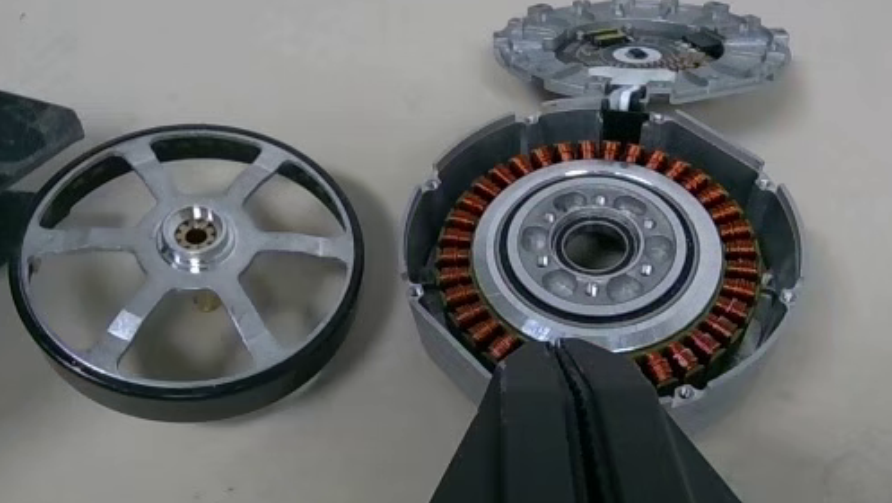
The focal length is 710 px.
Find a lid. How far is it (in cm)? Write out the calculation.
Pixel: (672, 49)
Endpoints: (494, 37), (789, 58)
Apparent size = sqrt((789 - 494)**2 + (58 - 37)**2) = 296 px
Real size ~ 8.8 cm
Distance = focal length * real size / apparent size = 710 * 8.8 / 296 = 21.1 cm
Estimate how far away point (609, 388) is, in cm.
7.5
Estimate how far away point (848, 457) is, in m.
0.154
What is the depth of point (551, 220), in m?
0.174
